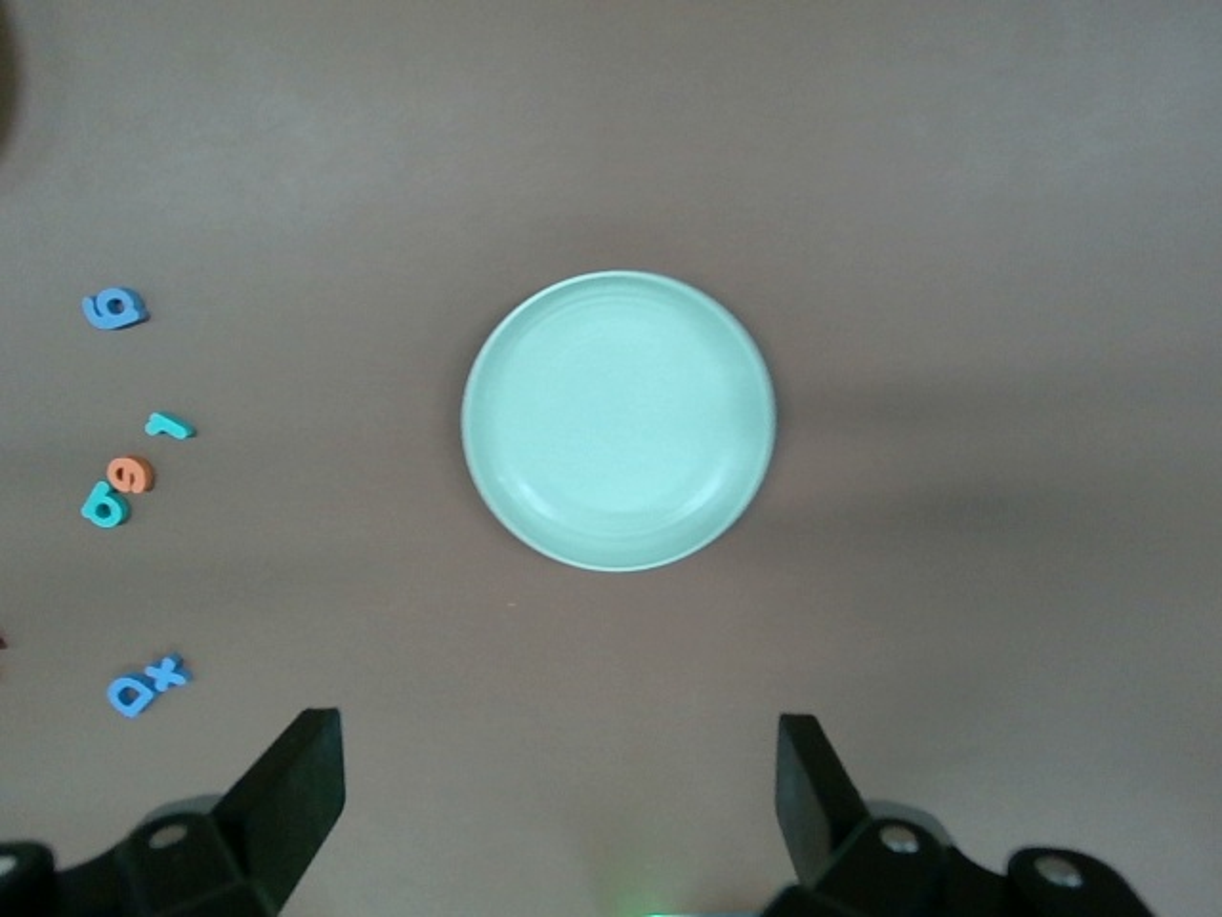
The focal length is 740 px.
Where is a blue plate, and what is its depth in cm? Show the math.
Pixel: (621, 411)
Edges: (463, 421), (774, 421)
Apparent size = 774 − 463 = 311 px
True size ≈ 20.0 cm
Distance = focal length × true size ÷ apparent size = 740 × 20.0 ÷ 311 = 47.6 cm
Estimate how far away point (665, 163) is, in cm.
45.6
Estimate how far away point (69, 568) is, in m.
0.53
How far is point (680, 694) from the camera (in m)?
0.56
